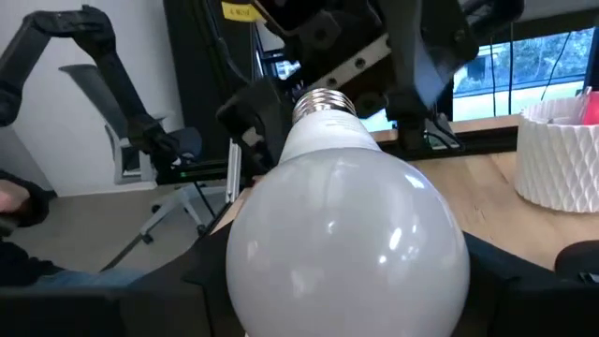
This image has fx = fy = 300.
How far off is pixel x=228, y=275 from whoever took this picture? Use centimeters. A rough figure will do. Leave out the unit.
7
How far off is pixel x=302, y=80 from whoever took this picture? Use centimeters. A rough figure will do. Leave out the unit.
19
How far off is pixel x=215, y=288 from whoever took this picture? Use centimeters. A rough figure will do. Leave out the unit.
6
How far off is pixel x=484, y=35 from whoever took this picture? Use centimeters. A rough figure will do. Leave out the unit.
16
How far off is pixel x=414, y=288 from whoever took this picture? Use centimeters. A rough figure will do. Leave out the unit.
6
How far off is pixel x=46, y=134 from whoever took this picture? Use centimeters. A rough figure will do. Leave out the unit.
277
